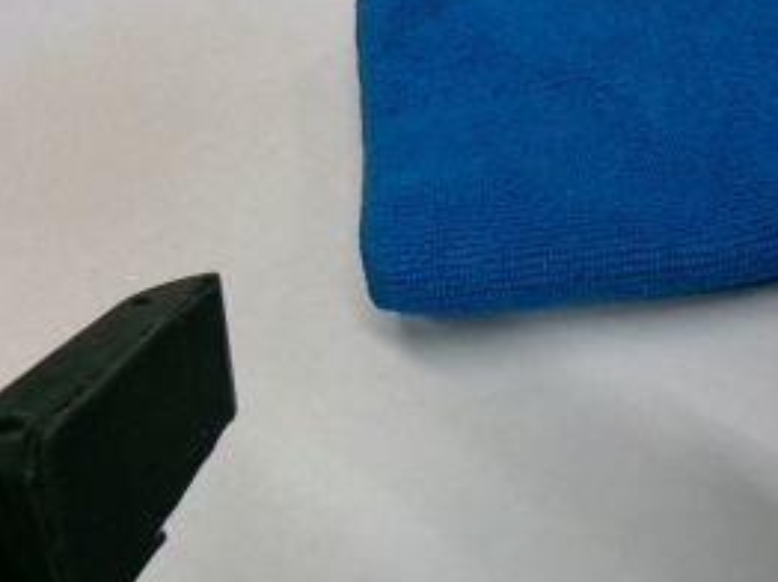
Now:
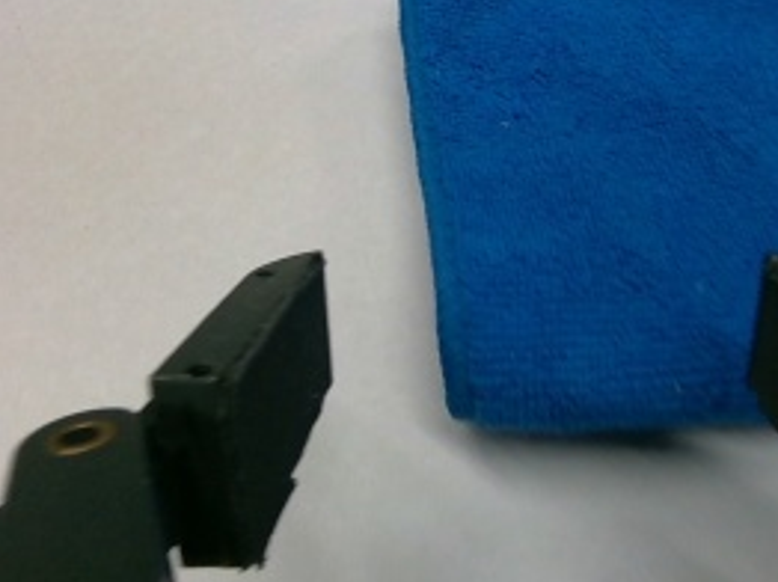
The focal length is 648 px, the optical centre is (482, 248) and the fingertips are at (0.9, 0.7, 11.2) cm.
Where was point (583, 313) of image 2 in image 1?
[471, 215]
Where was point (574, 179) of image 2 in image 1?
[482, 129]
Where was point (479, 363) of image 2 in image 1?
[388, 256]
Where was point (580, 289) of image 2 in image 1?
[470, 199]
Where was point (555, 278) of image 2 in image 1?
[452, 193]
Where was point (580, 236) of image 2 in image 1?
[478, 166]
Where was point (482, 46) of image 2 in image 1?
[421, 43]
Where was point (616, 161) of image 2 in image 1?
[520, 116]
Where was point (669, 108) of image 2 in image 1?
[567, 72]
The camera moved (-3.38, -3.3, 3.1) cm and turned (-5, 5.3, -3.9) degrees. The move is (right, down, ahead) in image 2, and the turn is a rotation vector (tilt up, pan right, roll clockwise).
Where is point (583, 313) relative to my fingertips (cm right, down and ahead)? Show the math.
Same point in image 1: (471, 215)
Lens distortion: small
Corrected for the turn = (471, 215) rotated by (5, -5.3, 3.9) degrees = (415, 155)
Shift in x = 415 − 583 = -168 px
Pixels from centre = 415 − 482 = -67 px
Depth = (focal length × move right − pixels from centre × move ahead) / shift = (648 × (-3.38) − (-67) × 3.1) / (-168) = (-2190.24 − (-207.7)) / (-168) = -1982.54 / (-168) = 11.8 cm
Right of the camera = (x − centre x) × depth / focal length = (583 − 482) × 11.8 / 648 = 1.8 cm
Down from the camera = (y − centre y) × depth / focal length = (313 − 248) × 11.8 / 648 = 1.2 cm
From the fingertips = (right, down, depth) − fingertips = (1.8, 1.2, 11.8) − (0.9, 0.7, 11.2) = (0.9, 0.5, 0.6) cm
Between the fingers? yes
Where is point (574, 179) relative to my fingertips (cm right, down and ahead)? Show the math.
Same point in image 1: (482, 129)
Lens distortion: small
Corrected for the turn = (482, 129) rotated by (5, -5.3, 3.9) degrees = (432, 67)
Shift in x = 432 − 574 = -142 px
Pixels from centre = 432 − 482 = -50 px
Depth = (focal length × move right − pixels from centre × move ahead) / shift = (648 × (-3.38) − (-50) × 3.1) / (-142) = (-2190.24 − (-155)) / (-142) = -2035.24 / (-142) = 14.3 cm
Right of the camera = (x − centre x) × depth / focal length = (574 − 482) × 14.3 / 648 = 2.0 cm
Down from the camera = (y − centre y) × depth / focal length = (179 − 248) × 14.3 / 648 = -1.5 cm
From the fingertips = (right, down, depth) − fingertips = (2.0, -1.5, 14.3) − (0.9, 0.7, 11.2) = (1.1, -2.2, 3.1) cm
Between the fingers? no
